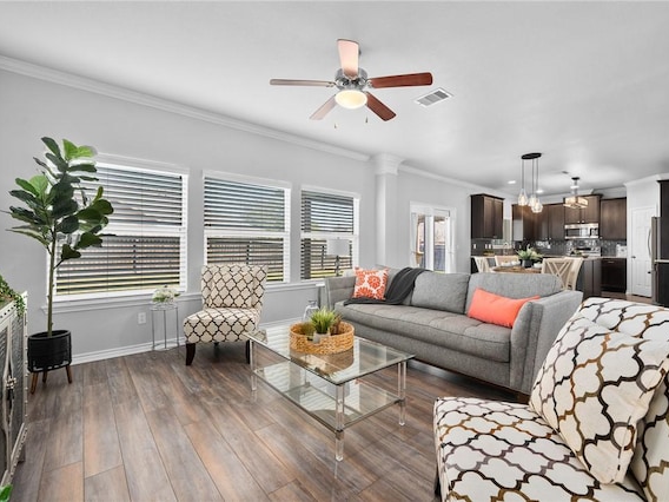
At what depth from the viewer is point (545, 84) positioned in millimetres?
3089

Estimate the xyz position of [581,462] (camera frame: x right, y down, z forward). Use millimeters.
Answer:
(773, 661, 997)

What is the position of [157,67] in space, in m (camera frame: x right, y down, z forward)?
(-1.58, -1.64, 2.97)

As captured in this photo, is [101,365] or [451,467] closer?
[451,467]

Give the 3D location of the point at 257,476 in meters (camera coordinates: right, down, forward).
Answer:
(-0.38, 1.13, 1.64)

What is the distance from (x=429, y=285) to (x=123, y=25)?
136 inches

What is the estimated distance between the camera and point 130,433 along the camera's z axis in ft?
6.73

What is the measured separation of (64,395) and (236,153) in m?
2.98

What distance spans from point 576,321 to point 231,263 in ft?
12.1

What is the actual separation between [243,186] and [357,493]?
3.67 meters

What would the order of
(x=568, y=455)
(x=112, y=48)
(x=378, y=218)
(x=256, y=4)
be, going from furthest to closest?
(x=378, y=218) → (x=112, y=48) → (x=256, y=4) → (x=568, y=455)

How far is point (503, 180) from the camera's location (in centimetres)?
739

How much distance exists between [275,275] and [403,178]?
10.7 ft

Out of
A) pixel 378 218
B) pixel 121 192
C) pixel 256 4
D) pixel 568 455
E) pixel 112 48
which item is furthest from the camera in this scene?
pixel 378 218

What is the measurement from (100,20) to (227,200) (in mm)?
2105

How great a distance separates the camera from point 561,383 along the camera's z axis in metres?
1.16

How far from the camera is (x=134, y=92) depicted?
345 cm

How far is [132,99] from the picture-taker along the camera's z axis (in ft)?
11.4

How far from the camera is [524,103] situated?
3494 millimetres

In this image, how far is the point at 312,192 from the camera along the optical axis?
5000 mm

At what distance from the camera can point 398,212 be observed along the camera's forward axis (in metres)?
6.20

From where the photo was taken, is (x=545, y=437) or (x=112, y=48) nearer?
(x=545, y=437)
